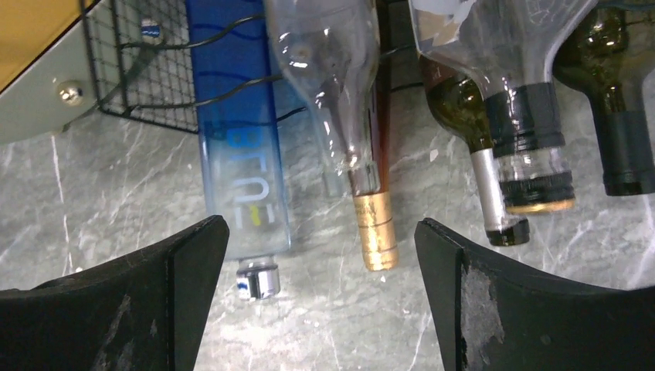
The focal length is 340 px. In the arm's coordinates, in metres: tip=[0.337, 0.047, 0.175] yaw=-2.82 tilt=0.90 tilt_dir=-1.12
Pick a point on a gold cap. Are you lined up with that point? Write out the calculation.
Gold cap: at (376, 229)
Where the gripper would land if it went straight down: (353, 209)
Error right in the picture ≈ 0.019 m
Error up in the picture ≈ -0.016 m
Picture right, in the arm's axes = (cos(yaw), sin(yaw)) = (cos(-2.82), sin(-2.82)) = (-0.949, -0.316)
Picture up, in the arm's axes = (-sin(yaw), cos(yaw)) = (0.316, -0.949)
Move = error right × picture right + error up × picture up = 0.019 × (-0.949, -0.316) + (-0.016) × (0.316, -0.949) = (-0.023, 0.009) m
Goal = tip + move = (0.337, 0.047) + (-0.023, 0.009) = (0.314, 0.056) m
Length of the move = √((-0.023)² + 0.009²) = 0.025 m
Lined up (within 0.02 m)? 0.025 ≥ 0.02, so no
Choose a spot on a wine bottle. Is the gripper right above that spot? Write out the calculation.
Wine bottle: at (456, 103)
Where the gripper would land if it went straight down: (353, 209)
Error right in the picture ≈ 0.077 m
Error up in the picture ≈ 0.077 m
Picture right, in the arm's axes = (cos(yaw), sin(yaw)) = (cos(-2.82), sin(-2.82)) = (-0.949, -0.316)
Picture up, in the arm's axes = (-sin(yaw), cos(yaw)) = (0.316, -0.949)
Move = error right × picture right + error up × picture up = 0.077 × (-0.949, -0.316) + 0.077 × (0.316, -0.949) = (-0.049, -0.097) m
Goal = tip + move = (0.337, 0.047) + (-0.049, -0.097) = (0.288, -0.050) m
Length of the move = √((-0.049)² + (-0.097)²) = 0.109 m
Lined up (within 0.02 m)? 0.109 ≥ 0.02, so no
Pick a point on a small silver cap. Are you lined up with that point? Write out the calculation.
Small silver cap: at (258, 280)
Where the gripper would land if it went straight down: (353, 209)
Error right in the picture ≈ -0.072 m
Error up in the picture ≈ -0.055 m
Picture right, in the arm's axes = (cos(yaw), sin(yaw)) = (cos(-2.82), sin(-2.82)) = (-0.949, -0.316)
Picture up, in the arm's axes = (-sin(yaw), cos(yaw)) = (0.316, -0.949)
Move = error right × picture right + error up × picture up = -0.072 × (-0.949, -0.316) + (-0.055) × (0.316, -0.949) = (0.051, 0.075) m
Goal = tip + move = (0.337, 0.047) + (0.051, 0.075) = (0.388, 0.122) m
Length of the move = √(0.051² + 0.075²) = 0.091 m
Lined up (within 0.02 m)? 0.091 ≥ 0.02, so no
